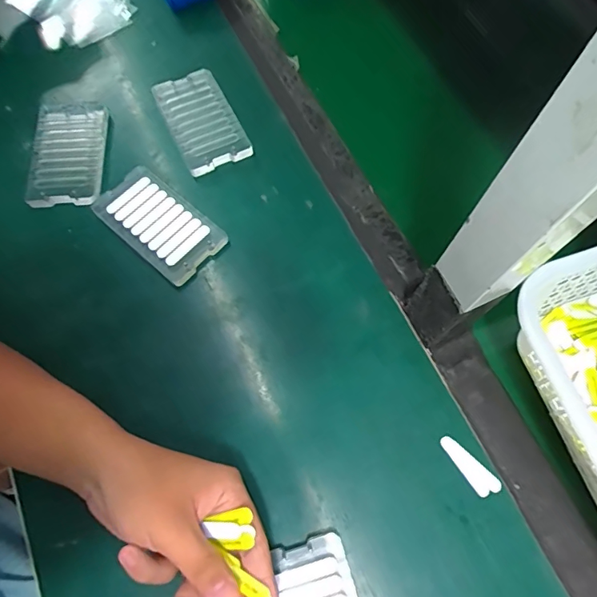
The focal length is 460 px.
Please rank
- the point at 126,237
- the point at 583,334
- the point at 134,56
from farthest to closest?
1. the point at 134,56
2. the point at 126,237
3. the point at 583,334

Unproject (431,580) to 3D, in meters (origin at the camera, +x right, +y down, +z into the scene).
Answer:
(0.098, 0.207, 0.341)

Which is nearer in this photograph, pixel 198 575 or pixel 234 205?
pixel 198 575

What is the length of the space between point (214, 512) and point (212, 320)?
6.52 inches

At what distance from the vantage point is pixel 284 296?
17.01 inches

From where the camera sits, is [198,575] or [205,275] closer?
[198,575]

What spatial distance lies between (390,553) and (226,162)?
385mm

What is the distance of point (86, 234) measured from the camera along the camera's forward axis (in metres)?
0.451

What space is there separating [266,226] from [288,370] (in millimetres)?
148

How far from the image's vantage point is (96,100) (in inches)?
20.15

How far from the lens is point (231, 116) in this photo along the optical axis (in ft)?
1.623

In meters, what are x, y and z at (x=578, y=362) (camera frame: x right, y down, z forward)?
(0.235, 0.053, 0.389)

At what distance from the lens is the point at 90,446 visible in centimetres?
29.8

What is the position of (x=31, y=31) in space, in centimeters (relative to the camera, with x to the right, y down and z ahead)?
(-32.1, -32.1, 55.8)

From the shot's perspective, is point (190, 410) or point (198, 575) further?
point (190, 410)

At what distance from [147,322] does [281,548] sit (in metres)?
0.220

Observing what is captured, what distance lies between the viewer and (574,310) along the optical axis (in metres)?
0.402

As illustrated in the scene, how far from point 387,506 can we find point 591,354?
0.212 meters

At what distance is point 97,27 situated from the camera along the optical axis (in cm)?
54.7

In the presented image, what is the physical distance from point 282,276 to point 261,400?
11.9cm

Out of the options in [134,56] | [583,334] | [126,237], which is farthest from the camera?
[134,56]

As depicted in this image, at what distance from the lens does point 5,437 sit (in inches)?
12.99

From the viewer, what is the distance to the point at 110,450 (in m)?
0.297
